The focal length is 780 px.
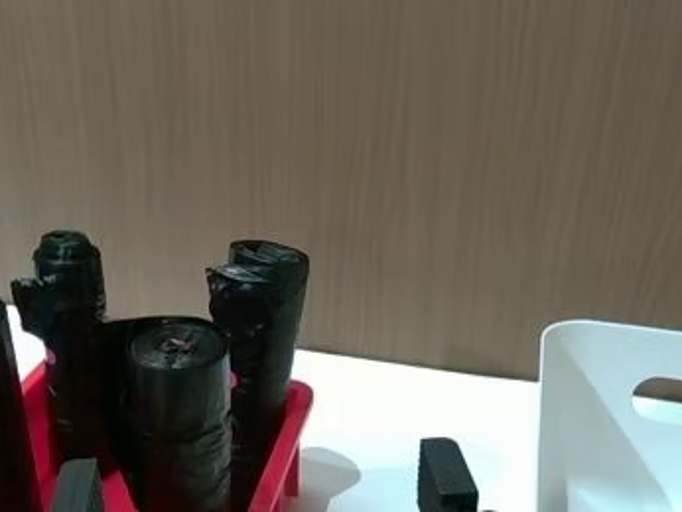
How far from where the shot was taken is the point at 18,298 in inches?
17.08

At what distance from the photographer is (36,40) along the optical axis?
604 mm

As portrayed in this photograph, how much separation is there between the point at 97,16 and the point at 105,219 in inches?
6.77

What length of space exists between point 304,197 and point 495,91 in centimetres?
16.3

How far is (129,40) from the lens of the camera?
1.934ft

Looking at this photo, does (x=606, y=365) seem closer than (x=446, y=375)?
Yes

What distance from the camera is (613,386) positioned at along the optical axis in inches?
18.89

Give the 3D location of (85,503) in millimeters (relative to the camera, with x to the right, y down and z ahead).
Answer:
(-48, 47, 142)

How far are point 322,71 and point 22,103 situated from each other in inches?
10.30

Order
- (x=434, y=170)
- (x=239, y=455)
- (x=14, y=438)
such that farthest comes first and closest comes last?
(x=434, y=170) > (x=239, y=455) > (x=14, y=438)

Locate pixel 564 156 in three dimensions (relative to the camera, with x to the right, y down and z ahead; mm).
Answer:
(154, -70, 561)

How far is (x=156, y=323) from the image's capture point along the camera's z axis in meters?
0.352

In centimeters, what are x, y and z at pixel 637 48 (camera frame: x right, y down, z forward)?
(19.1, -13.6, 52.5)

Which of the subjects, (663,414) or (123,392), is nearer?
(123,392)

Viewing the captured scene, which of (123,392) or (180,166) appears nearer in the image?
(123,392)

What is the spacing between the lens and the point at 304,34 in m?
0.563

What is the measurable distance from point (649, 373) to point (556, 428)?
61mm

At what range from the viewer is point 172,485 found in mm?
341

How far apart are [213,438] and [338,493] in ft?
0.594

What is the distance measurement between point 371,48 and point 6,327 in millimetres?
325

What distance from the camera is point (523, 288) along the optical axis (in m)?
0.605

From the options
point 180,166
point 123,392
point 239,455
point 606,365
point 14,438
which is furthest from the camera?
point 180,166

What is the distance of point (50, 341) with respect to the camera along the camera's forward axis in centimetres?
44.5
